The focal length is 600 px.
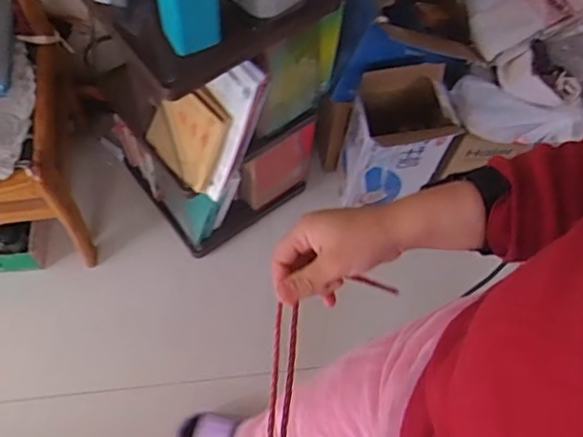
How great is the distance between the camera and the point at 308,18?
1.009m

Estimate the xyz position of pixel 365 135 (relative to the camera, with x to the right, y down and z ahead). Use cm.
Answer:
(15.8, -17.8, 128.4)

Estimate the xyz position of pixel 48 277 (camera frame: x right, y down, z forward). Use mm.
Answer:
(-627, 151, 1528)

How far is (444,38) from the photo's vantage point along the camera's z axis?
1.312 meters

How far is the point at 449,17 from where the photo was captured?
139.6cm

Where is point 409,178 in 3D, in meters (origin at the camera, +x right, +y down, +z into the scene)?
(0.290, -0.097, 1.483)

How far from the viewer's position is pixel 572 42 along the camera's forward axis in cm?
127.3

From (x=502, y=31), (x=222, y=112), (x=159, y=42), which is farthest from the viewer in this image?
(x=502, y=31)

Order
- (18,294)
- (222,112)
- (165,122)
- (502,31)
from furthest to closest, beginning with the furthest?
1. (18,294)
2. (502,31)
3. (165,122)
4. (222,112)

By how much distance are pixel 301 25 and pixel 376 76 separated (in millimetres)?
333

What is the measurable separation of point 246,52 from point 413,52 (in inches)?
19.42

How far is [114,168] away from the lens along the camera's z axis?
5.154ft

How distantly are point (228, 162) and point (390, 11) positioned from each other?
1.879 ft

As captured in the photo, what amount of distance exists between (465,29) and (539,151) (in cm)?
92.2

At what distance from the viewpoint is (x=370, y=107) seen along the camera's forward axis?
4.404 feet

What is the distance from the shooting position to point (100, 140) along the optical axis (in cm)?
165.4

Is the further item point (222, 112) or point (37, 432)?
point (37, 432)

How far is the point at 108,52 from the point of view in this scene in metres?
1.366

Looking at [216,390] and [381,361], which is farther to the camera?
[216,390]

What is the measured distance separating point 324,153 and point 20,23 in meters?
0.866

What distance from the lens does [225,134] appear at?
42.54 inches

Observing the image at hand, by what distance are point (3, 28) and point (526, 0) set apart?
113.2 centimetres

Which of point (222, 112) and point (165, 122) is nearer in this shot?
point (222, 112)
